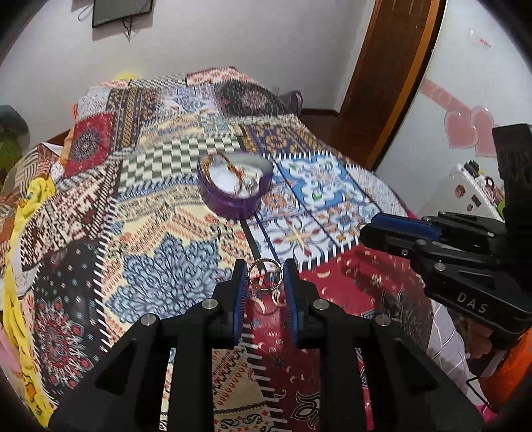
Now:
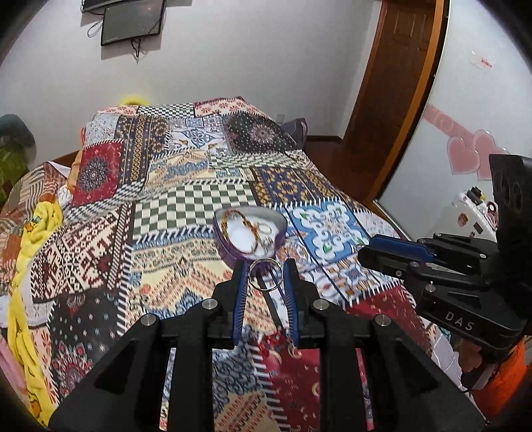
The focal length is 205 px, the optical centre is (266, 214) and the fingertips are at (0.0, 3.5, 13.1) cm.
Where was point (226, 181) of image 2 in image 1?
[213, 135]
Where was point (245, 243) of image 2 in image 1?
[228, 184]
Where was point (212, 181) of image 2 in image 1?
[200, 135]
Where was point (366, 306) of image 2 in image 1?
[360, 253]
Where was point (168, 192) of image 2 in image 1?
[155, 147]
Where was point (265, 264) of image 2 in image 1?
[249, 208]
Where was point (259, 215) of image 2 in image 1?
[245, 161]
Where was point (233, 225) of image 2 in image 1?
[218, 171]
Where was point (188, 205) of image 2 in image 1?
[174, 157]
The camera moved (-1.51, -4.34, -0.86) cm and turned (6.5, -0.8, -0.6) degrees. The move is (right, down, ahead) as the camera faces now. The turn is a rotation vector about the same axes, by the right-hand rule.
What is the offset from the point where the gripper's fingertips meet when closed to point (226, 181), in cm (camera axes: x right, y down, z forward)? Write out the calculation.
Match in image 1: (213, 135)
Lens distortion: too large to triangulate
Depth by eye ≈ 36.4 cm
Right of the camera ≈ -7.4 cm
Down from the camera ≈ -6.0 cm
From the fingertips = (right, down, depth) - fingertips = (-7.4, -6.0, 36.4) - (0.0, 3.5, 13.1) = (-7.4, -9.5, 23.3) cm
Between the fingers? no
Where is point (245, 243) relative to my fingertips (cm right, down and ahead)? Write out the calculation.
Match in image 1: (228, 184)
Lens distortion: small
With the camera's turn undone = (228, 184) rotated by (-6.5, 0.8, 0.6) degrees = (232, 207)
Parallax in y = 207 - 243 = -36 px
Pixels from centre = 207 - 214 = -7 px
Depth = (focal length * move down - pixels from centre * move ahead) / parallax = (205 * (-4.34) - (-7) * (-0.86)) / (-36) = (-889.7 - 6.02) / (-36) = -895.72 / (-36) = 24.9 cm
Right of the camera = (x - centre x) * depth / focal length = (245 - 266) * 24.9 / 205 = -2.6 cm
Down from the camera = (y - centre y) * depth / focal length = (243 - 214) * 24.9 / 205 = 3.5 cm
From the fingertips = (right, down, depth) - fingertips = (-2.6, 3.5, 24.9) - (0.0, 3.5, 13.1) = (-2.6, 0.0, 11.8) cm
Between the fingers? no
